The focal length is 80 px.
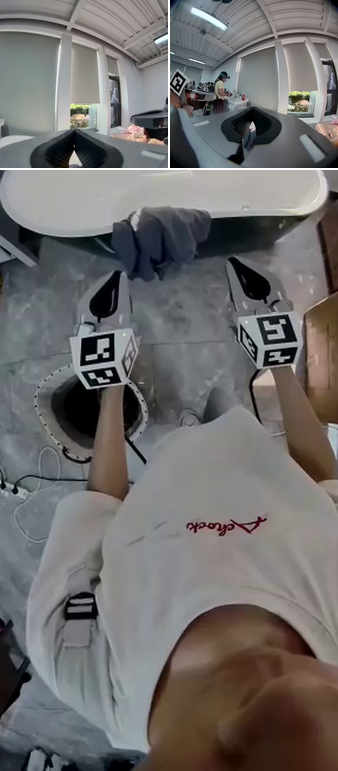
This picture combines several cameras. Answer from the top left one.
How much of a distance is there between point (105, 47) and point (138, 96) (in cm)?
195.2

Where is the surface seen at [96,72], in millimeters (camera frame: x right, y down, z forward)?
(316, -292, 1883)

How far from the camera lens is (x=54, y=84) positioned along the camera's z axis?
1303mm

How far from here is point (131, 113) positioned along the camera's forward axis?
6.493 ft

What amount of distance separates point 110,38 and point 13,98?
8.555 ft

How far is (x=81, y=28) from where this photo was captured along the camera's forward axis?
155.6cm

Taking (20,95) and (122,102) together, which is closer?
(20,95)

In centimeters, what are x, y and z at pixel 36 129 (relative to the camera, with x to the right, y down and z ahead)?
(-76.2, 72.3, 94.4)

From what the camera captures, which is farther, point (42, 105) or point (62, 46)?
point (62, 46)

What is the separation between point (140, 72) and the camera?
3.022 meters

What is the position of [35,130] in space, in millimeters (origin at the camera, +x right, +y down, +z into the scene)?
(-776, 729, 933)

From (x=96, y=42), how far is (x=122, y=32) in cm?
81.5

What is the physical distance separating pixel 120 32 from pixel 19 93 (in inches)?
107.22

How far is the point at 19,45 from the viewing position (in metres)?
1.118

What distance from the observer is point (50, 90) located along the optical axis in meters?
1.235

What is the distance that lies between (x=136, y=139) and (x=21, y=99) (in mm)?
1902

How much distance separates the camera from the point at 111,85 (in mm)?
2340

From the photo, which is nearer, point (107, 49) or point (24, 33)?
point (24, 33)

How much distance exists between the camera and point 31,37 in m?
1.282

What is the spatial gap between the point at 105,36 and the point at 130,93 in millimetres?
1770

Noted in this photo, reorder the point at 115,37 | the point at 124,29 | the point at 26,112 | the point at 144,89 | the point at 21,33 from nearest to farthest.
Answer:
the point at 26,112, the point at 21,33, the point at 124,29, the point at 115,37, the point at 144,89

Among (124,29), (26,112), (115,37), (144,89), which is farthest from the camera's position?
(144,89)

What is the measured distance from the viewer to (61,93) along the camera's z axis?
1.172 meters
